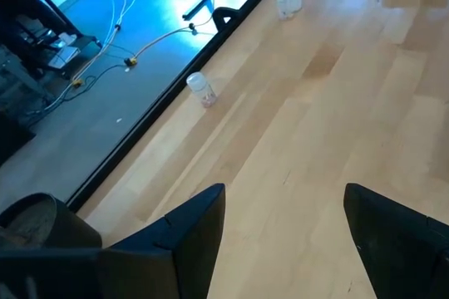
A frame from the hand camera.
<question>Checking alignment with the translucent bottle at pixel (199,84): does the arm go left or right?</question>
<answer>Left, I think.</answer>
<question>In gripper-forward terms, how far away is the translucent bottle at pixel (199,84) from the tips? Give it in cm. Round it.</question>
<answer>That'd be 41 cm.</answer>
